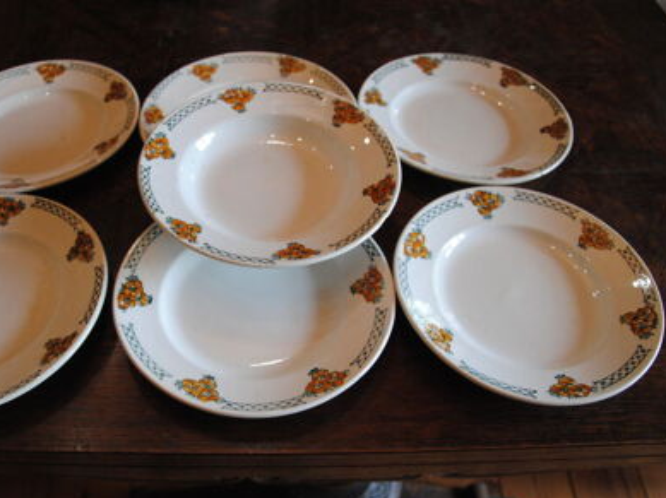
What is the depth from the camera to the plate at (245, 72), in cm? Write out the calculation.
Edges: (137, 125), (348, 87)
Physical size across the view ~ 23.6 cm
Size in pixels = sqrt((348 - 137)**2 + (125 - 87)**2) = 214 px
Focal length ~ 620 px
Depth = focal length * physical size / size in pixels = 620 * 23.6 / 214 = 68.4 cm
